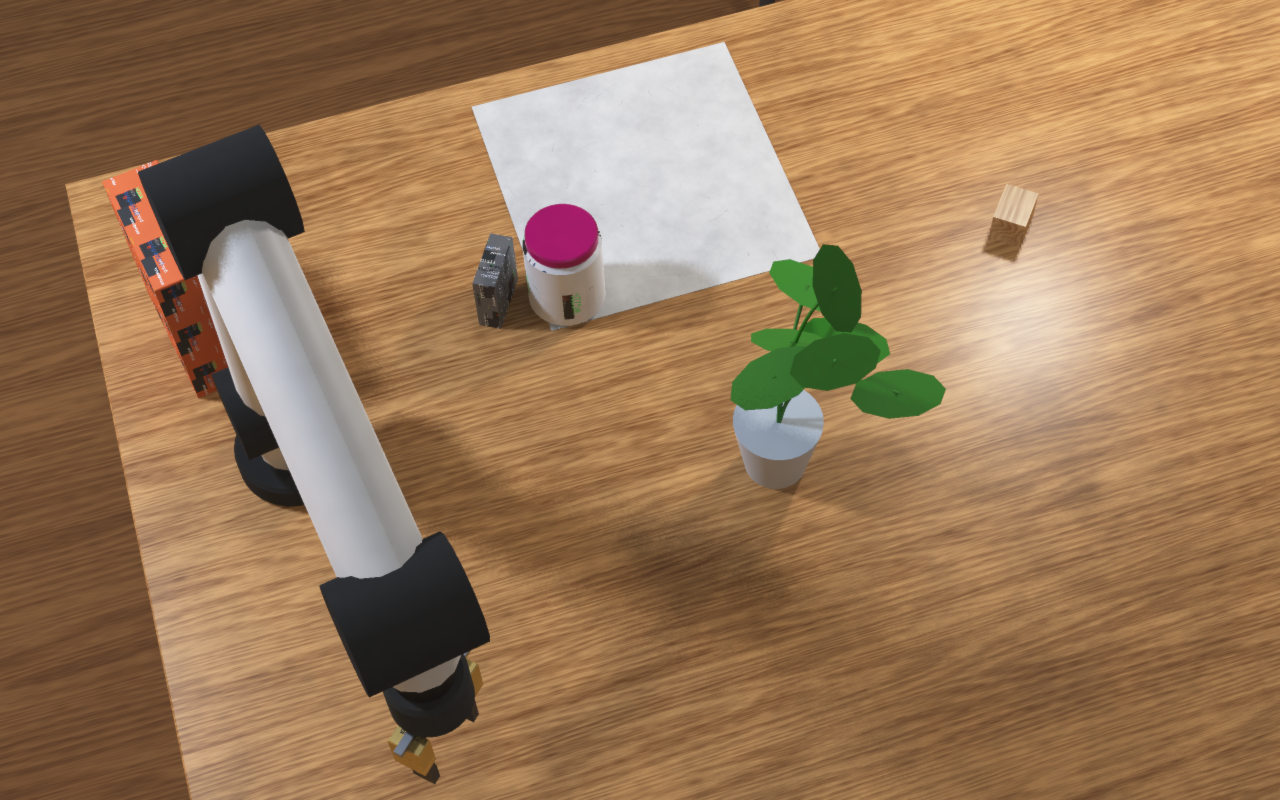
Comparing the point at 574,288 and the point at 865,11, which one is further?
the point at 865,11

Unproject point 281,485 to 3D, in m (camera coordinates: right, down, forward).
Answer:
(-0.381, 0.091, 2.044)

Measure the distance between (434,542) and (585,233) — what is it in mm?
646

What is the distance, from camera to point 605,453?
6.878 feet

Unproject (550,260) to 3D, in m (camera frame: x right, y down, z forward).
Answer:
(-0.097, -0.151, 2.084)

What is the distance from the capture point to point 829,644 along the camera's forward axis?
1.969 meters

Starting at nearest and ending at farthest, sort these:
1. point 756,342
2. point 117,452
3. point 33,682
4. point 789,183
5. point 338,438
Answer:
point 338,438 → point 756,342 → point 789,183 → point 33,682 → point 117,452

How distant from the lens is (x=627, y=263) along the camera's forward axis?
2231 millimetres

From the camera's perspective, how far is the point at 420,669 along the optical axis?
60.17 inches

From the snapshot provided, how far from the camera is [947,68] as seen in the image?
7.806 feet

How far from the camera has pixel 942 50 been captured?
7.858 feet

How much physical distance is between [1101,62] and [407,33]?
5.093 ft

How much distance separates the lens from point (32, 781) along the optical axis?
109.43 inches

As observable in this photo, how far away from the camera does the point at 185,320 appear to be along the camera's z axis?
2.031 m

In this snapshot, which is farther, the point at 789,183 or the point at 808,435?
the point at 789,183

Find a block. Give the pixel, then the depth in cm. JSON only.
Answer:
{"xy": [1013, 215], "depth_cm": 220.6}

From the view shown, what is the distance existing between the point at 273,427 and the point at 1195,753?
3.177 feet

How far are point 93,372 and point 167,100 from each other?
1.922 ft
